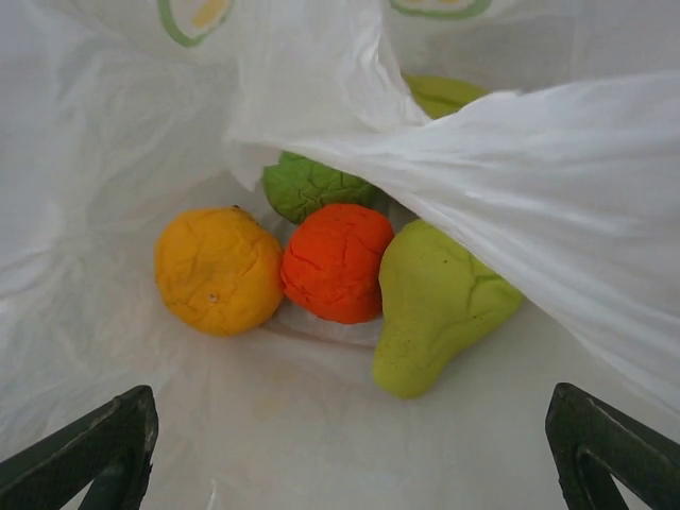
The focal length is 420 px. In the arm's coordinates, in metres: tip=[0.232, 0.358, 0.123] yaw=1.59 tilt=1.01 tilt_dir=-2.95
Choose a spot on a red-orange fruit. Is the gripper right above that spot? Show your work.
Red-orange fruit: at (335, 264)
Going straight down, the gripper lands at: (418, 453)
Offset right in the image ≈ -0.027 m
Offset up in the image ≈ 0.081 m
Image right, in the arm's axes = (cos(yaw), sin(yaw)) = (cos(1.59), sin(1.59)) = (-0.019, 1.000)
Image up, in the arm's axes = (-sin(yaw), cos(yaw)) = (-1.000, -0.019)
Move = offset right * image right + offset up * image up = -0.027 * (-0.019, 1.000) + 0.081 * (-1.000, -0.019) = (-0.080, -0.029) m
Target = tip + move = (0.232, 0.358) + (-0.080, -0.029) = (0.152, 0.329) m
Distance to move = sqrt((-0.080)^2 + (-0.029)^2) = 0.085 m
Lined up (within 0.02 m)? 0.085 >= 0.02, so no
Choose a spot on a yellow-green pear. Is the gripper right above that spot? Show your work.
Yellow-green pear: at (435, 302)
Going straight down, the gripper lands at: (418, 453)
Offset right in the image ≈ 0.018 m
Offset up in the image ≈ 0.048 m
Image right, in the arm's axes = (cos(yaw), sin(yaw)) = (cos(1.59), sin(1.59)) = (-0.019, 1.000)
Image up, in the arm's axes = (-sin(yaw), cos(yaw)) = (-1.000, -0.019)
Move = offset right * image right + offset up * image up = 0.018 * (-0.019, 1.000) + 0.048 * (-1.000, -0.019) = (-0.048, 0.017) m
Target = tip + move = (0.232, 0.358) + (-0.048, 0.017) = (0.184, 0.375) m
Distance to move = sqrt((-0.048)^2 + 0.017^2) = 0.051 m
Lined up (within 0.02 m)? 0.051 >= 0.02, so no
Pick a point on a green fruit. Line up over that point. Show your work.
Green fruit: at (308, 186)
Going straight down, the gripper lands at: (418, 453)
Offset right in the image ≈ -0.043 m
Offset up in the image ≈ 0.132 m
Image right, in the arm's axes = (cos(yaw), sin(yaw)) = (cos(1.59), sin(1.59)) = (-0.019, 1.000)
Image up, in the arm's axes = (-sin(yaw), cos(yaw)) = (-1.000, -0.019)
Move = offset right * image right + offset up * image up = -0.043 * (-0.019, 1.000) + 0.132 * (-1.000, -0.019) = (-0.131, -0.046) m
Target = tip + move = (0.232, 0.358) + (-0.131, -0.046) = (0.101, 0.312) m
Distance to move = sqrt((-0.131)^2 + (-0.046)^2) = 0.139 m
Lined up to begin with (within 0.02 m)? 0.139 >= 0.02, so no
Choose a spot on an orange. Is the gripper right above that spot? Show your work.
Orange: at (218, 270)
Going straight down, the gripper lands at: (418, 453)
Offset right in the image ≈ -0.088 m
Offset up in the image ≈ 0.083 m
Image right, in the arm's axes = (cos(yaw), sin(yaw)) = (cos(1.59), sin(1.59)) = (-0.019, 1.000)
Image up, in the arm's axes = (-sin(yaw), cos(yaw)) = (-1.000, -0.019)
Move = offset right * image right + offset up * image up = -0.088 * (-0.019, 1.000) + 0.083 * (-1.000, -0.019) = (-0.081, -0.090) m
Target = tip + move = (0.232, 0.358) + (-0.081, -0.090) = (0.151, 0.268) m
Distance to move = sqrt((-0.081)^2 + (-0.090)^2) = 0.121 m
Lined up (within 0.02 m)? 0.121 >= 0.02, so no
